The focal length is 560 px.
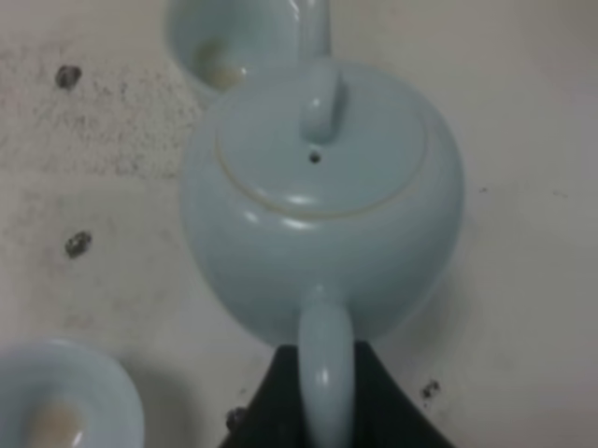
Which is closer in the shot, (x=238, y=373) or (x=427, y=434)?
(x=427, y=434)

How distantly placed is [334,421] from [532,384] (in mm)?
201

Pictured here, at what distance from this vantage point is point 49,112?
0.745 feet

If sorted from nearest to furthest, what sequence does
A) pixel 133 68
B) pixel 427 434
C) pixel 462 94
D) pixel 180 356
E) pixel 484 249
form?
pixel 427 434
pixel 180 356
pixel 133 68
pixel 484 249
pixel 462 94

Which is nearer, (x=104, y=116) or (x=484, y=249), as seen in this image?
(x=104, y=116)

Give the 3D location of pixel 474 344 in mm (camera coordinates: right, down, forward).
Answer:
(79, 53, 256)

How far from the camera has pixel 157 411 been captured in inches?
8.26

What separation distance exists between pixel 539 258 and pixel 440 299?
0.200 feet

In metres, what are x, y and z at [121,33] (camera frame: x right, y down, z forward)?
(-0.077, -0.084, 0.245)

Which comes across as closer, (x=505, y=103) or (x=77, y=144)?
(x=77, y=144)

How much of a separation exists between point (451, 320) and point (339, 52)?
13.8 cm

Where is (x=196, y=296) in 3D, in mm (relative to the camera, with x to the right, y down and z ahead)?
(-41, 28, 225)

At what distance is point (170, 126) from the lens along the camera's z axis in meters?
0.24

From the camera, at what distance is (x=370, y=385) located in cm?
9.2

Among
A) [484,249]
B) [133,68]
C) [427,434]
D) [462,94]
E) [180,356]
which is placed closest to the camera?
[427,434]

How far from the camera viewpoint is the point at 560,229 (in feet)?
0.94

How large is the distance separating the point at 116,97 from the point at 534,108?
0.21m

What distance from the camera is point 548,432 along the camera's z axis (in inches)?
10.09

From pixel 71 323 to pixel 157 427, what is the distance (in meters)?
0.05

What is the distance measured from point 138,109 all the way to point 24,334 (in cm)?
9.9

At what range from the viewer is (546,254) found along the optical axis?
0.28 metres

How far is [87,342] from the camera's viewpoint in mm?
208

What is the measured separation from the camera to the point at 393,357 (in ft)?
0.80
